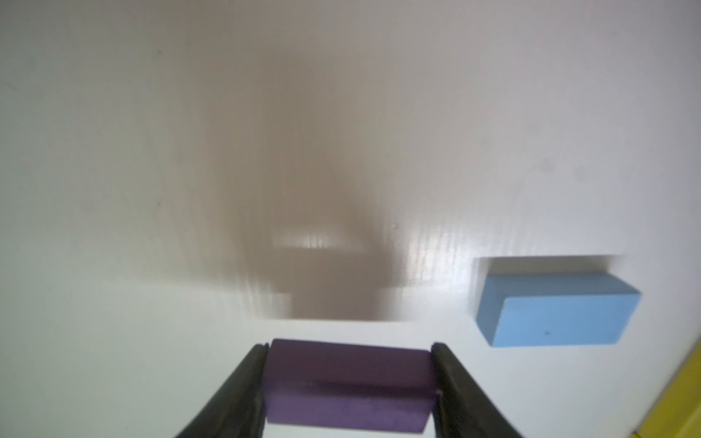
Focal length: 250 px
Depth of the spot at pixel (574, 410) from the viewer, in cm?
Estimated at 15.1 cm.
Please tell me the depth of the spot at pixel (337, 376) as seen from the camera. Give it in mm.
Estimated at 76 mm.
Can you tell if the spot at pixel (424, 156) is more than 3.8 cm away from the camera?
Yes.
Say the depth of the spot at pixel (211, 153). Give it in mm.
Roughly 90 mm.
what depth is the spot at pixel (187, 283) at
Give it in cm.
Approximately 11.1 cm.
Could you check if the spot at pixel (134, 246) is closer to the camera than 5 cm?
No.
